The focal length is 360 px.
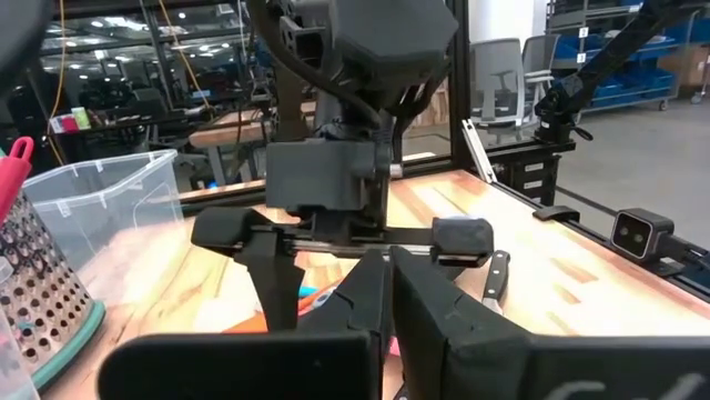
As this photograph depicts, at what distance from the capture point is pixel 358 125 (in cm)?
20.6

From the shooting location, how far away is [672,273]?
397 mm

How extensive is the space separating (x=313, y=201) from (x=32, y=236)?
0.32 metres

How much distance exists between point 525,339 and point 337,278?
1.477ft

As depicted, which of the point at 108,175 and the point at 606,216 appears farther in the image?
the point at 606,216

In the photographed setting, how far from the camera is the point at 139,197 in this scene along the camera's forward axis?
1.592 ft

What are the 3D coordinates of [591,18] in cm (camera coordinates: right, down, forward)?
(296.2, -234.0, 448.5)

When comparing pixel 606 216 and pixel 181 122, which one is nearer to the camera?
pixel 606 216

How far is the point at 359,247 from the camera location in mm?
228

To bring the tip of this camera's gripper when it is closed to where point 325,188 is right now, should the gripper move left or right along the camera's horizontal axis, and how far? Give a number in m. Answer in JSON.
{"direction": "left", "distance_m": 0.028}

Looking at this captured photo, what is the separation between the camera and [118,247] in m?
0.45

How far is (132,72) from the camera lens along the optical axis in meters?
4.19

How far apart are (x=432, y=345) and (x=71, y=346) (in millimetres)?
404

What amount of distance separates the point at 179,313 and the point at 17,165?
0.24 meters

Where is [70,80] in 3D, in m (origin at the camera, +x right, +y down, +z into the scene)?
(-3.293, -1.412, 4.074)

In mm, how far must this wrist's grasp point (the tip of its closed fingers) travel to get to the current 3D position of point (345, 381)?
74

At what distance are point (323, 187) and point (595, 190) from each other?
3287 mm

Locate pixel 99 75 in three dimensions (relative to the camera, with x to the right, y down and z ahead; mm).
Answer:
(-2994, -1492, 4119)

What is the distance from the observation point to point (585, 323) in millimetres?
349

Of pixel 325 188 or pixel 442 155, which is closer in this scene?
pixel 325 188

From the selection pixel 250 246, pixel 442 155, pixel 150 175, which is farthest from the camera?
pixel 442 155

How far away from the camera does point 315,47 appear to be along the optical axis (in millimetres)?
219

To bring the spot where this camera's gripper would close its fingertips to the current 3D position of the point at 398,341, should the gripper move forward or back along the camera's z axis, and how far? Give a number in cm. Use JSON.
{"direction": "back", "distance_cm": 1.9}

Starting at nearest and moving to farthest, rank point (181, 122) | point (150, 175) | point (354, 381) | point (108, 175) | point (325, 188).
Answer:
point (354, 381) < point (325, 188) < point (150, 175) < point (108, 175) < point (181, 122)

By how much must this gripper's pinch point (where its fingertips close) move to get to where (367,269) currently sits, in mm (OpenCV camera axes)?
(-8, -3, -21)

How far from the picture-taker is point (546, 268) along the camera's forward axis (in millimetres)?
446

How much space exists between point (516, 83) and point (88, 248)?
11.152 feet
